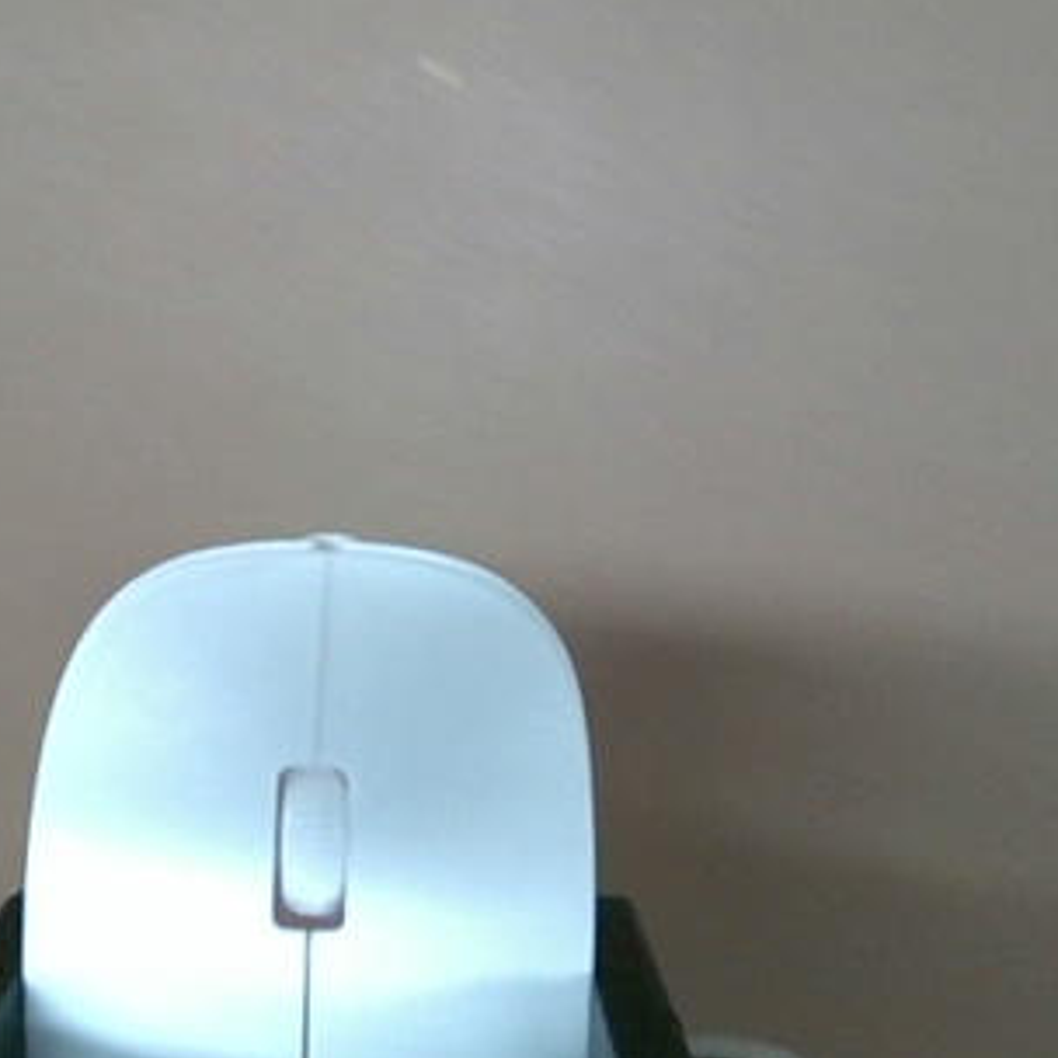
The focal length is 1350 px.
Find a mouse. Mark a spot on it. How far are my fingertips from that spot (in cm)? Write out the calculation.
Where the fingertips would meet: pixel (316, 963), depth ~ 16.4 cm
Mouse: pixel (314, 840), depth ~ 13.5 cm
Ahead = object depth - fingertip depth = 13.5 - 16.4 = -2.9 cm
Right of the fingertips ~ 0.2 cm
Down from the fingertips ~ -2.4 cm
Straight-line distance = sqrt(ahead**2 + right**2 + down**2) = sqrt((-2.9)**2 + 0.2**2 + (-2.4)**2) = 3.8 cm
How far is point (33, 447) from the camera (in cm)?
31.0
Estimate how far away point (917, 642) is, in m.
0.28
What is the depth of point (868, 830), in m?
0.29
